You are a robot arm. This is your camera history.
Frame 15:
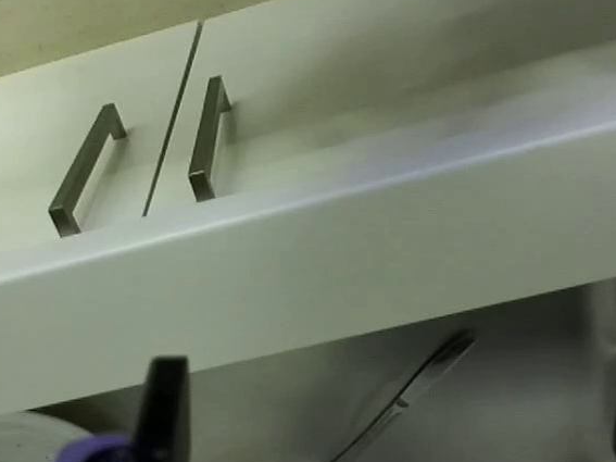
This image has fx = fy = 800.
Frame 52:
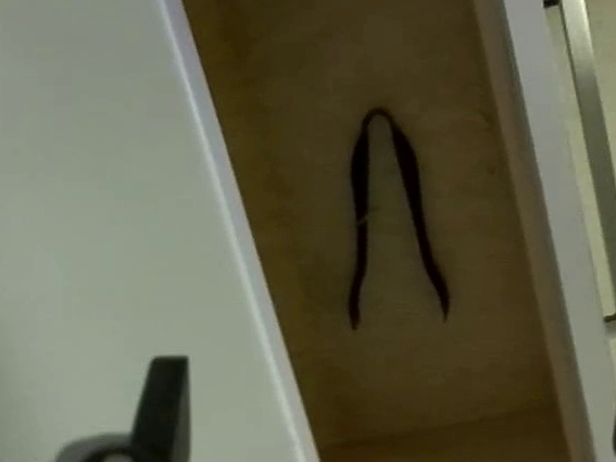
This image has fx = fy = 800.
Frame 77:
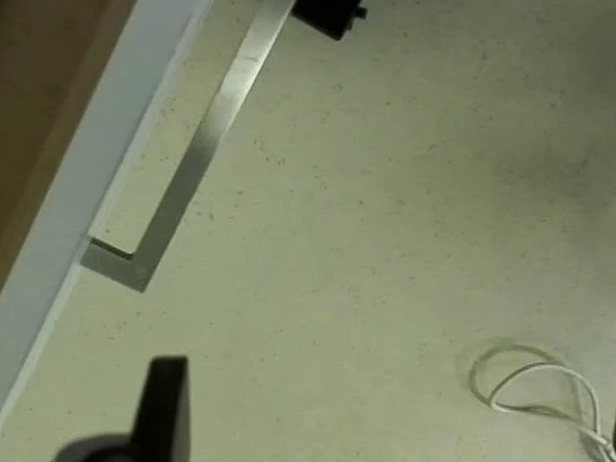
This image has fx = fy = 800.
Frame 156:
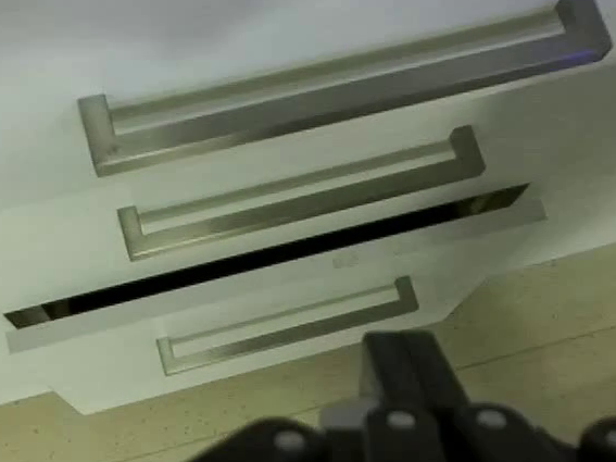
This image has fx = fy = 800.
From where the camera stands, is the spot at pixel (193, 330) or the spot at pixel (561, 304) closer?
the spot at pixel (193, 330)
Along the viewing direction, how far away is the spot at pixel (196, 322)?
roughly 67.2 cm
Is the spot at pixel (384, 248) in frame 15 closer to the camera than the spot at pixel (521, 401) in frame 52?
yep
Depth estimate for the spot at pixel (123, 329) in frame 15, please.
roughly 47.8 cm
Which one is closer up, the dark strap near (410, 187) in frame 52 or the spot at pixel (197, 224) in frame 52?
the spot at pixel (197, 224) in frame 52
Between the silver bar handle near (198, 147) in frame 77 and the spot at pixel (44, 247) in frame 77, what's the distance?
roughly 9.6 cm
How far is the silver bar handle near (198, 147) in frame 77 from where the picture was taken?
roughly 35.1 cm
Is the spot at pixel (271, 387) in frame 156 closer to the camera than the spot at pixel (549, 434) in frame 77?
yep
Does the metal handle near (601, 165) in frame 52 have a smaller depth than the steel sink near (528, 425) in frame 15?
yep
